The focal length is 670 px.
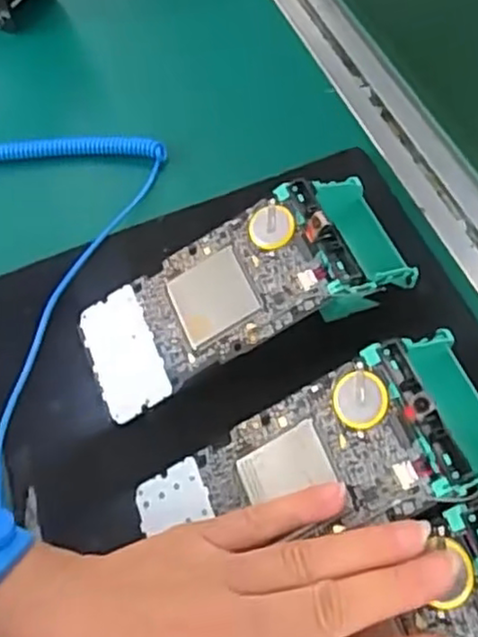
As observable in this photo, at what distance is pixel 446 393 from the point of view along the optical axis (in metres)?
0.347

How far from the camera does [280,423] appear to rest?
0.324m

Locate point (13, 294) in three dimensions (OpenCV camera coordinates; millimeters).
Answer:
(-123, -16, 385)

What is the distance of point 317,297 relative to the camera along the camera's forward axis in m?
0.333

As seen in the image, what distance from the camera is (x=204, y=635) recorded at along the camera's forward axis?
0.274m

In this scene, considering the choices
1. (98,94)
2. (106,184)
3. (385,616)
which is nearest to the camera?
(385,616)

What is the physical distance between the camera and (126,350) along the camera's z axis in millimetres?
365

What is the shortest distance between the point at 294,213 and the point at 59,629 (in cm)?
20.2

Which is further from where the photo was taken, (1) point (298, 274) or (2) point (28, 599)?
(1) point (298, 274)

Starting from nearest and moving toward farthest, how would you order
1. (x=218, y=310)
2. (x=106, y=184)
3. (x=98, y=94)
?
(x=218, y=310)
(x=106, y=184)
(x=98, y=94)

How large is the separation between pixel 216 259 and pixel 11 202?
0.187m

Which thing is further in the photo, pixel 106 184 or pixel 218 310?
pixel 106 184

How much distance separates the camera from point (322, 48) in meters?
0.476

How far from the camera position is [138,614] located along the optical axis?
11.16 inches

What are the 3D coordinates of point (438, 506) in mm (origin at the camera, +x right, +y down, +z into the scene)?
(83, 75, 294)

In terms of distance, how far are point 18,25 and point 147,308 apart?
0.269m

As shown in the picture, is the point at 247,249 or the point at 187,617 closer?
the point at 187,617

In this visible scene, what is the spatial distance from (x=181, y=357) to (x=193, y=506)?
0.068 metres

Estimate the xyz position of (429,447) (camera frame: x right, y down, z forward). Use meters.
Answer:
(0.081, 0.052, 0.295)

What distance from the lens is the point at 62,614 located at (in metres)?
0.286

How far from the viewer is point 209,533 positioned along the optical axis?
0.999 ft

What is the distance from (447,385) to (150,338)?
0.154 meters

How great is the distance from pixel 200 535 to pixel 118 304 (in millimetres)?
129
